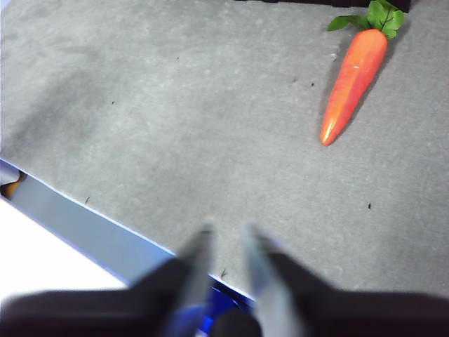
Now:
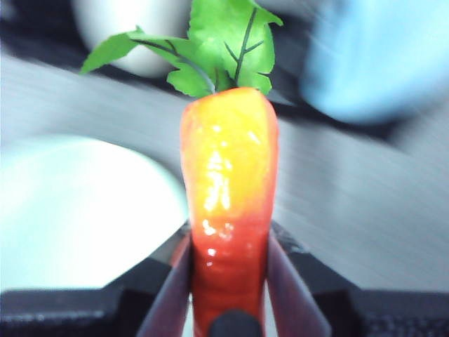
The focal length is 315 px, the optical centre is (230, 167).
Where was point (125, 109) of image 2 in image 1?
[234, 14]
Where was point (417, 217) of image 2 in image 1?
[412, 51]
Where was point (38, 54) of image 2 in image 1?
out of view
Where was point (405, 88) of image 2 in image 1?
out of view
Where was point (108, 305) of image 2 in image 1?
on the gripper
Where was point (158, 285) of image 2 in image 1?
on the gripper
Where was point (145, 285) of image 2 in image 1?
on the gripper
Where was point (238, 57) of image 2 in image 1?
out of view
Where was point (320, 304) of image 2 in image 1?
on the gripper
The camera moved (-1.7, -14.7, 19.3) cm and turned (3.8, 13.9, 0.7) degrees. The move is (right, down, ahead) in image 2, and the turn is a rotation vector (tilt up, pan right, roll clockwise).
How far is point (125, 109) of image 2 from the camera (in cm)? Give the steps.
In image 1: (234, 14)
Lens distortion: small
Corrected for the turn = (234, 14) rotated by (-3.8, -13.9, -0.7) degrees = (156, 36)
Disparity in y = 36 − 109 = -73 px
Pixels from centre = 36 − 167 = -131 px
Depth = (focal length × move down − pixels from centre × move ahead) ÷ disparity = (315 × (-14.7) − (-131) × 19.3) ÷ (-73) = (-4630.5 − (-2528.3)) ÷ (-73) = -2102.2 ÷ (-73) = 28.8 cm
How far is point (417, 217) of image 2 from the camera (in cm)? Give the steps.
In image 1: (412, 51)
Lens distortion: small
Corrected for the turn = (412, 51) rotated by (-3.8, -13.9, -0.7) degrees = (317, 83)
Disparity in y = 83 − 217 = -134 px
Pixels from centre = 83 − 167 = -84 px
Depth = (focal length × move down − pixels from centre × move ahead) ÷ disparity = (315 × (-14.7) − (-84) × 19.3) ÷ (-134) = (-4630.5 − (-1621.2)) ÷ (-134) = -3009.3 ÷ (-134) = 22.5 cm
